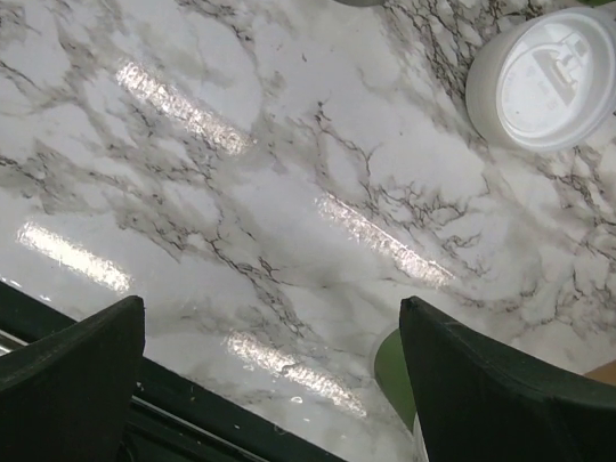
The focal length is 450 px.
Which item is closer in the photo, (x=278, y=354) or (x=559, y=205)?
(x=278, y=354)

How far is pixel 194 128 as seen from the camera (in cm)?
30.3

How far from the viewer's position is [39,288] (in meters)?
0.29

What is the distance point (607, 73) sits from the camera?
319 millimetres

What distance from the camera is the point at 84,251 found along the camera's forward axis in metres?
0.29

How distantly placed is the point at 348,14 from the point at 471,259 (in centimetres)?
21.4

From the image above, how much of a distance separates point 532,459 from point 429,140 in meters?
0.31

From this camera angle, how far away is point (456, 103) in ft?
1.17

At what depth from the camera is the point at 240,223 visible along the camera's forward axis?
0.32 metres

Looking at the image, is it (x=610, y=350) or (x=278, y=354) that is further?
(x=610, y=350)

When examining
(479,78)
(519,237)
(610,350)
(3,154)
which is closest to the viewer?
(3,154)

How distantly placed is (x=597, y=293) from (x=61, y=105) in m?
0.47

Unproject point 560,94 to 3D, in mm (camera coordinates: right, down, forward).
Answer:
(179, -97, 325)

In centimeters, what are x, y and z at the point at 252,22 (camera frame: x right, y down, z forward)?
(-3.8, -14.1, 30.7)

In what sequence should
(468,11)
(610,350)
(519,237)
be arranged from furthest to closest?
(610,350) → (519,237) → (468,11)

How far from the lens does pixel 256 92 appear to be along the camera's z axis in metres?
0.31

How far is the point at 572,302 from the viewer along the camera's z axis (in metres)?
0.41

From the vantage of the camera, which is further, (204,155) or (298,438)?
(298,438)

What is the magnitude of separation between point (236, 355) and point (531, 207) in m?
0.27

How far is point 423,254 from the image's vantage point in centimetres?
36.2

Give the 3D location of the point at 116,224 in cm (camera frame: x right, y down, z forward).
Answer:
(-12.9, -0.5, 29.6)

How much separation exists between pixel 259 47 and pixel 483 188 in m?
0.21

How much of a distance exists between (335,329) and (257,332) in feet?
0.20
